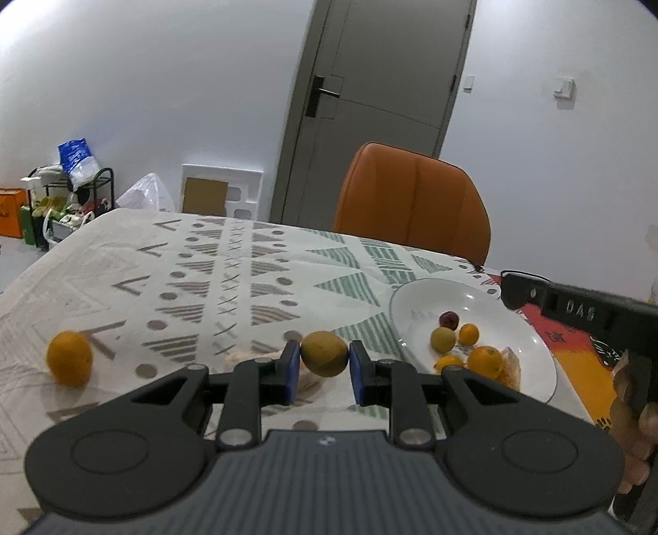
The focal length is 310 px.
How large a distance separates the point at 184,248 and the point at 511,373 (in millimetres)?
414

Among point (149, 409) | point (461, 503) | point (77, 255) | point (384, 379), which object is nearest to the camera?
point (461, 503)

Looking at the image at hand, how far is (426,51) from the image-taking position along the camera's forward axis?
1310 millimetres

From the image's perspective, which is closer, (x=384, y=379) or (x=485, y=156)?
(x=384, y=379)

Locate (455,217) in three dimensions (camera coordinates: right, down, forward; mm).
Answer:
(367, -164, 804)

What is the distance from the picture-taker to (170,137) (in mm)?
1407

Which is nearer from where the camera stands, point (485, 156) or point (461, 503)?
point (461, 503)

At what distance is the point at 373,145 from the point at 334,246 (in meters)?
0.395

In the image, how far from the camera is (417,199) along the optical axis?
2.601ft

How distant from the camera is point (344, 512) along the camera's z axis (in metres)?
0.039

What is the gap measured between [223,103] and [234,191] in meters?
0.498

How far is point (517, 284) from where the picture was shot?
0.176 metres

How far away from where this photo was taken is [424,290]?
0.349 metres

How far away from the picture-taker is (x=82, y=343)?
0.554 ft

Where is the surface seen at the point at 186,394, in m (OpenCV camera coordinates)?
(-0.039, 0.033, 0.074)

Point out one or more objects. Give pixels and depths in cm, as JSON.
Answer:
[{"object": "patterned desk", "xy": [164, 263], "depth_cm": 33.1}, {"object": "yellow-green fruit", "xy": [324, 353], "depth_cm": 13.8}, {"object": "orange", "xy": [69, 358], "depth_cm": 15.3}, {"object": "white plate", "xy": [415, 296], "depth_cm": 33.8}]

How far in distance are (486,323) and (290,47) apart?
1582 mm

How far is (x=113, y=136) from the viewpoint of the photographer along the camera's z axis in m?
1.326
